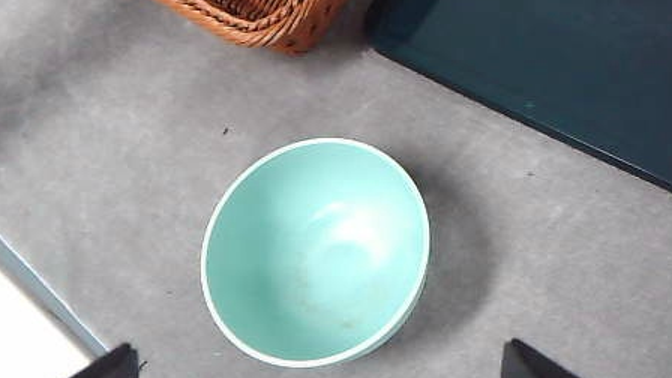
The flat dark rectangular tray near (608, 38) to the right of fingertips?

yes

what move in the camera's directions, left/right, up/down and forward/back, gets the bowl near (317, 249) to where the flat dark rectangular tray near (608, 38) is? Answer in centimeters.

right: 16.4 / up: 12.0 / back: 0.8

